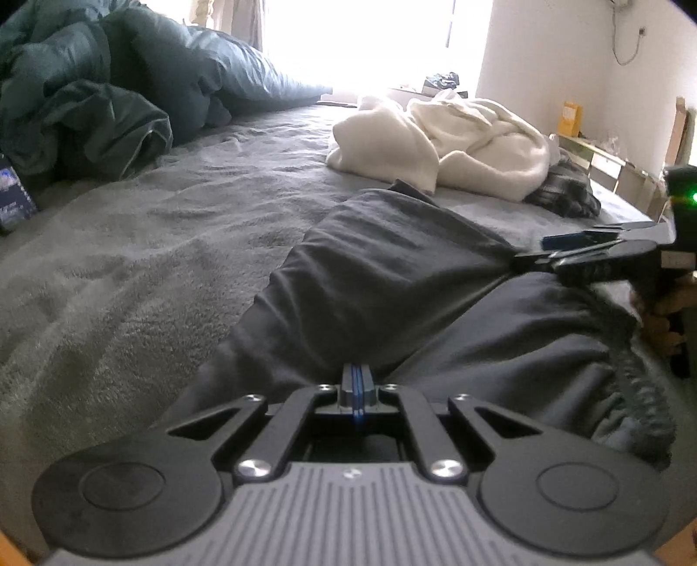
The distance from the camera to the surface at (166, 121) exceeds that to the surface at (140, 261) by 164 mm.
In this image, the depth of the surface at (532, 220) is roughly 382 mm.
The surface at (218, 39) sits 475 mm from the camera.
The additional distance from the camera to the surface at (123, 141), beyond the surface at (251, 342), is 175 mm.
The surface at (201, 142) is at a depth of 510 mm.
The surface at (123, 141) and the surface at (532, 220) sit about 558 mm from each other.
